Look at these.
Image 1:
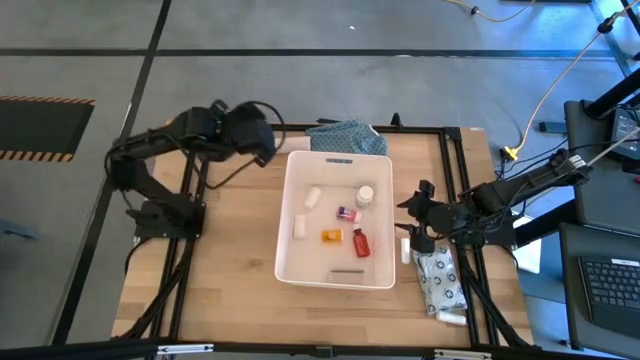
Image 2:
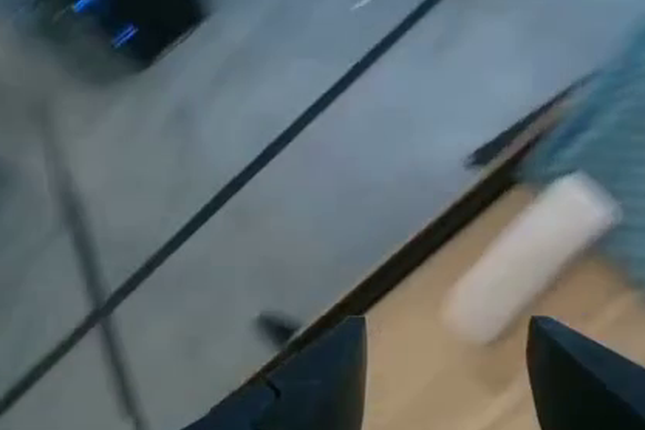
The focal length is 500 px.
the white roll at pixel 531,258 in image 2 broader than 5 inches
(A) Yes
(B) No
(B)
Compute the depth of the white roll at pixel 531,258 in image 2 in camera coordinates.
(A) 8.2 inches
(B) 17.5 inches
(B)
